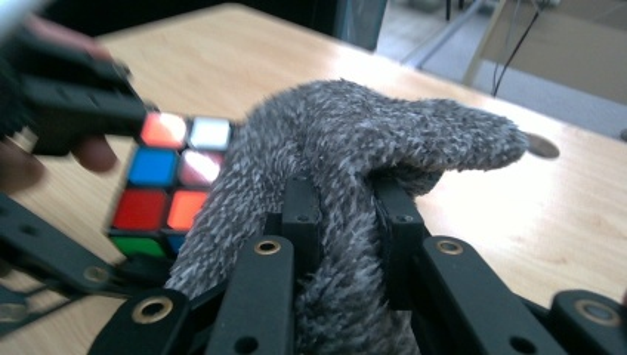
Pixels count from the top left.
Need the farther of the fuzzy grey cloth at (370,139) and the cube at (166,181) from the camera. cube
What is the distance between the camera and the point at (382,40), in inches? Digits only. 90.3
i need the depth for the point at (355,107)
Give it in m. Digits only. 0.108
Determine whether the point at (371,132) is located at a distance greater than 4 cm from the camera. yes
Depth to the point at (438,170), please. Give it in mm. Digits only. 98
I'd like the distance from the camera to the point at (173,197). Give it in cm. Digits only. 11.4
